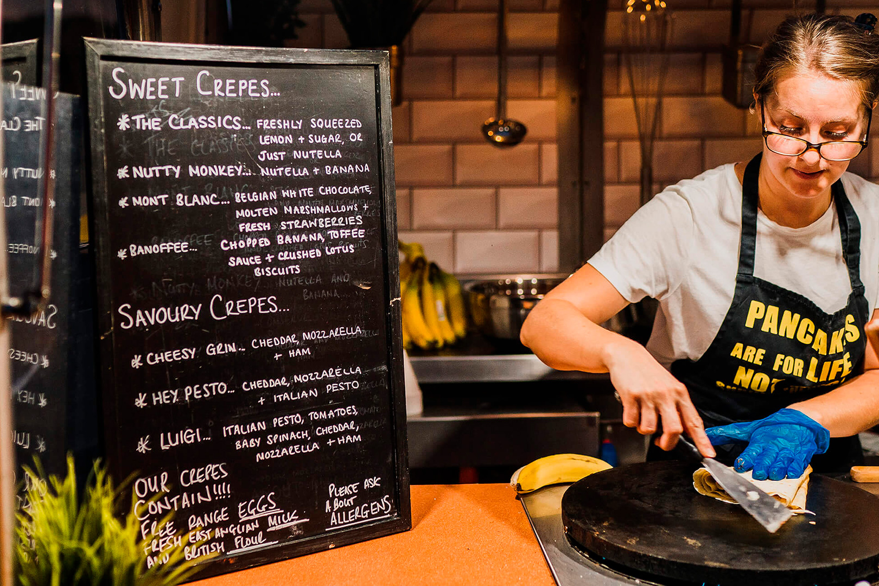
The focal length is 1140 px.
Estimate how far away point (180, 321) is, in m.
1.23
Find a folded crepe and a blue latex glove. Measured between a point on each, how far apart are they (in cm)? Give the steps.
Folded crepe: pixel (770, 487), depth ≈ 127.3 cm
Blue latex glove: pixel (774, 444), depth ≈ 134.5 cm
Gap across the image ≈ 4.3 cm
Depth gap = 134.5 − 127.3 = 7.2 cm
Straight-line distance = √(gap across the image² + depth gap²) = √(4.3² + 7.2²) = 8.4 cm
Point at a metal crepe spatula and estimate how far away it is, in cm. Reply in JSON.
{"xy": [739, 488], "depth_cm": 125.0}
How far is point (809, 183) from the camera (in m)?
1.48
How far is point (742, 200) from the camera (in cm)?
161.2
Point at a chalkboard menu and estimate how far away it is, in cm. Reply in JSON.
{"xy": [247, 295], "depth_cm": 126.0}
